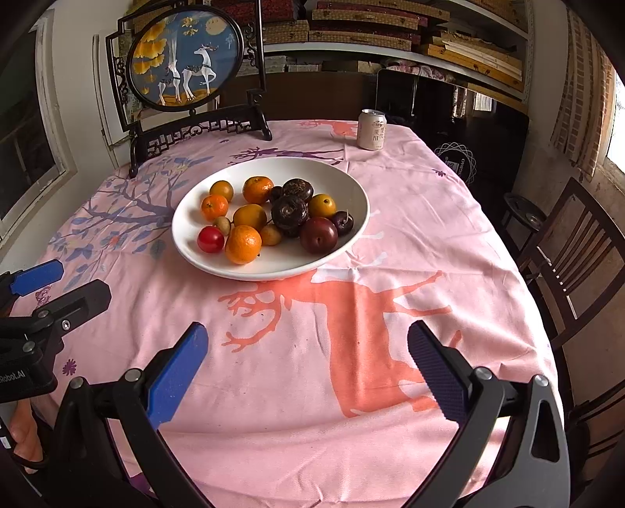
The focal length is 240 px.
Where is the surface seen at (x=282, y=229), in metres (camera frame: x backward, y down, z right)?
(-0.265, -0.029, -0.030)

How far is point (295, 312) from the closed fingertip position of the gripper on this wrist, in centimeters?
9.7

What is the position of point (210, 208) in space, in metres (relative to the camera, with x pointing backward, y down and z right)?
(-0.290, -0.061, -0.129)

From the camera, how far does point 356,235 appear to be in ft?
0.808

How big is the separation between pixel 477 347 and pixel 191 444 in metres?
0.261

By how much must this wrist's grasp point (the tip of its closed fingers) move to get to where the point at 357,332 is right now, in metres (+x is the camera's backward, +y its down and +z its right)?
(-0.078, 0.034, 0.042)

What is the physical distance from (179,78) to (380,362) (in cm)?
69.5

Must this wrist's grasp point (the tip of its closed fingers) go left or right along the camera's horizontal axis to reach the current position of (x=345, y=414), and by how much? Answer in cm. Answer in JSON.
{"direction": "right", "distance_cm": 2.7}

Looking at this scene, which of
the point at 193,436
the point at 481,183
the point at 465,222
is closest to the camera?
the point at 193,436

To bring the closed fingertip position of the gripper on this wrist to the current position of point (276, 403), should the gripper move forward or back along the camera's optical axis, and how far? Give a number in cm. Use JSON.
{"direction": "forward", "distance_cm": 3.4}

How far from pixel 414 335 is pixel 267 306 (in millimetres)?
155

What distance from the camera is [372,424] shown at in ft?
0.452

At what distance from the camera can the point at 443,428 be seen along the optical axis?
0.437ft

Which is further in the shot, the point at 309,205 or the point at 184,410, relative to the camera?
the point at 309,205

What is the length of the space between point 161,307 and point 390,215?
12.41 inches

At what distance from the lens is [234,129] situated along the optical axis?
577 mm

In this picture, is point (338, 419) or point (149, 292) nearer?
point (338, 419)

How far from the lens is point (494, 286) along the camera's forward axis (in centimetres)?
22.7

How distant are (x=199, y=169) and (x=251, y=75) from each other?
0.978 metres

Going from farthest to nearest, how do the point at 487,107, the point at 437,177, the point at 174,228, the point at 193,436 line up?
the point at 487,107
the point at 437,177
the point at 174,228
the point at 193,436

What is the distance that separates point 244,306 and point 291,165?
25.3 centimetres

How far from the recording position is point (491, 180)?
1.070m

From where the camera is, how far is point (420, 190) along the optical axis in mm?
370

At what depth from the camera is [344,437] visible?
135 millimetres

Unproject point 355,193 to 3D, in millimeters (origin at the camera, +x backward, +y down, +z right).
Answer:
(-317, -84, 63)

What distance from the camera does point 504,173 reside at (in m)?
1.015

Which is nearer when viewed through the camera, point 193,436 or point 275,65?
point 193,436
